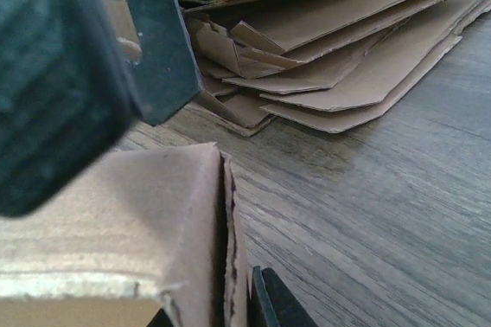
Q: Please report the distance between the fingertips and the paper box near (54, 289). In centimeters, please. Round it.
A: Around 6 cm to the paper box near (54, 289).
